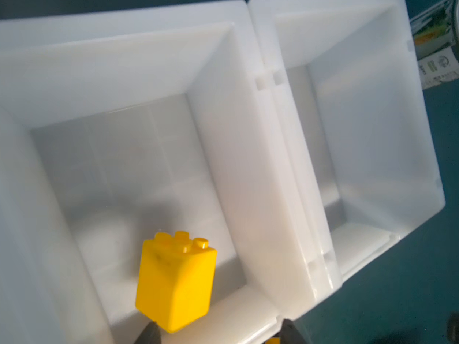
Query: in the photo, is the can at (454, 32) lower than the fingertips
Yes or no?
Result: No
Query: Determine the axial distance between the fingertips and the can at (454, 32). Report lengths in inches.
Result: 7.5 in
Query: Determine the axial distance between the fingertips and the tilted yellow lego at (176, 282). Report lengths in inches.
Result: 1.4 in
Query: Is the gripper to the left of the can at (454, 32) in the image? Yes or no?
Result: Yes
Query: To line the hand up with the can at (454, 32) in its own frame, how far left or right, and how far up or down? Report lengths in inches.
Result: 8.4 in right, then 4.0 in up
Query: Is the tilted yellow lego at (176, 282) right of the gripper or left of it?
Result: Left
